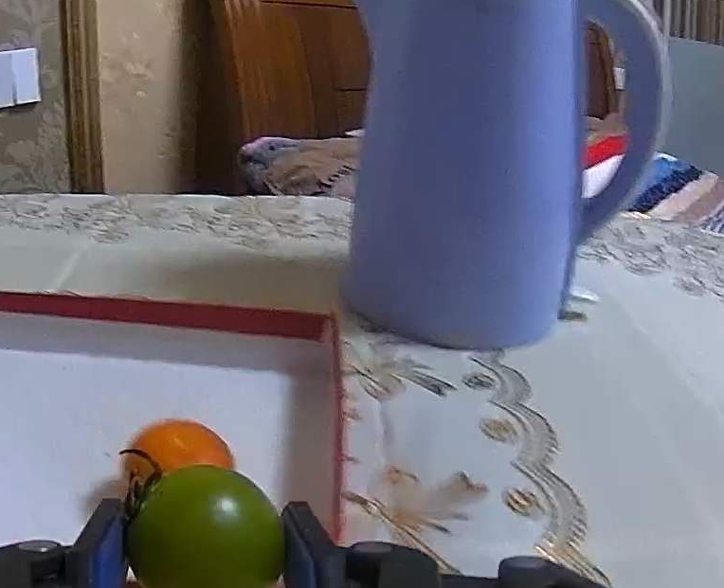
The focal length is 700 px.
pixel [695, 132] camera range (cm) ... 323.2
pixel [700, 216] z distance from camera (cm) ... 171.1
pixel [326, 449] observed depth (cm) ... 30.3
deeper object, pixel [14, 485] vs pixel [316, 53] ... pixel [316, 53]
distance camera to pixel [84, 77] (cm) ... 105.0
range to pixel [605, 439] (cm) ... 34.0
